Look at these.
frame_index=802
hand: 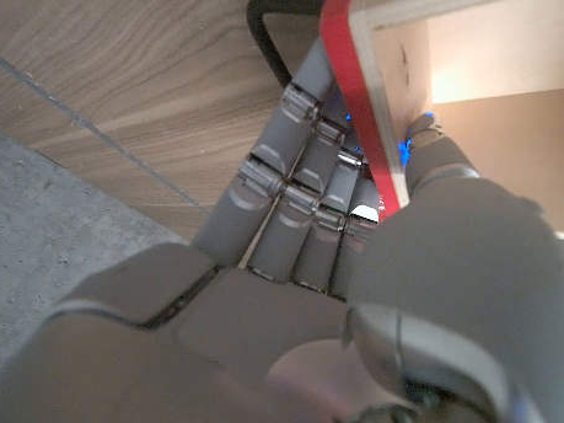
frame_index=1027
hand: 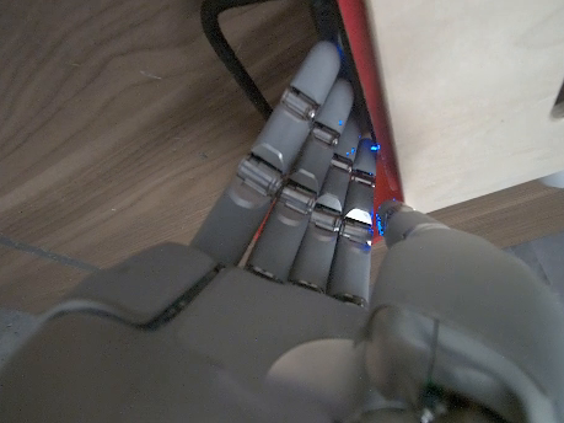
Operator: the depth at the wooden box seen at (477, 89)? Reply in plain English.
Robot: The camera sees the wooden box seen at (477, 89) at a depth of 101 millimetres.
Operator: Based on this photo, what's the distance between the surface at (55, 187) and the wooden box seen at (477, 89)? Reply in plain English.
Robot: As the crow flies, the surface at (55, 187) to the wooden box seen at (477, 89) is 353 millimetres.
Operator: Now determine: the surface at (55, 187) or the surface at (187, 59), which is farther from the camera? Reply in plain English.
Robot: Of the surface at (55, 187) and the surface at (187, 59), the one sitting further away is the surface at (55, 187).
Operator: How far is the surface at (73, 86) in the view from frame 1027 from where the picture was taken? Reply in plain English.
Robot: In camera coordinates, the surface at (73, 86) in the view from frame 1027 has a depth of 219 millimetres.
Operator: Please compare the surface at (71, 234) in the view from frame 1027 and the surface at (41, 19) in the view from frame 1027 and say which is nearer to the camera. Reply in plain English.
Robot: Weighing the surface at (71, 234) in the view from frame 1027 against the surface at (41, 19) in the view from frame 1027 for camera distance, the nearer is the surface at (41, 19) in the view from frame 1027.
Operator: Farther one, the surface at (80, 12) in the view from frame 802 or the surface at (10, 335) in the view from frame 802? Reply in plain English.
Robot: Of the surface at (80, 12) in the view from frame 802 and the surface at (10, 335) in the view from frame 802, the camera is farther from the surface at (10, 335) in the view from frame 802.
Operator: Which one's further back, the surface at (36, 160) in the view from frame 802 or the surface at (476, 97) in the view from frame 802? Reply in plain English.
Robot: Comparing the surface at (36, 160) in the view from frame 802 with the surface at (476, 97) in the view from frame 802, the object at greater depth is the surface at (36, 160) in the view from frame 802.
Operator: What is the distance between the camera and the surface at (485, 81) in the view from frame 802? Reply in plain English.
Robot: From the lens, the surface at (485, 81) in the view from frame 802 is about 141 millimetres away.
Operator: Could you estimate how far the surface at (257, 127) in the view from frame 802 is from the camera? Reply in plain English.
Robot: Relative to the camera, the surface at (257, 127) in the view from frame 802 sits at a depth of 281 millimetres.
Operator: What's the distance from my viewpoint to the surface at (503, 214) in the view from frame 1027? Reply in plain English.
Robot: The distance from the camera to the surface at (503, 214) in the view from frame 1027 is 379 millimetres.
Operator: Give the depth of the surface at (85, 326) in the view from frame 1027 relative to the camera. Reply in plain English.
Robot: The camera sees the surface at (85, 326) in the view from frame 1027 at a depth of 59 millimetres.
